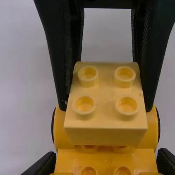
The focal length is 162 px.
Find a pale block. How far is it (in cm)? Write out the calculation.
Position in the image: (106, 97)
Edges: (105, 62), (105, 145)
Size in the image = 145 − 62 = 83 px
Physical size ≈ 4.0 cm
Depth = focal length × physical size / size in the image = 162 × 4.0 / 83 = 7.8 cm
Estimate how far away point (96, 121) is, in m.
0.07
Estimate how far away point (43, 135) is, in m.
0.11
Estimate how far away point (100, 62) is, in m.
0.08
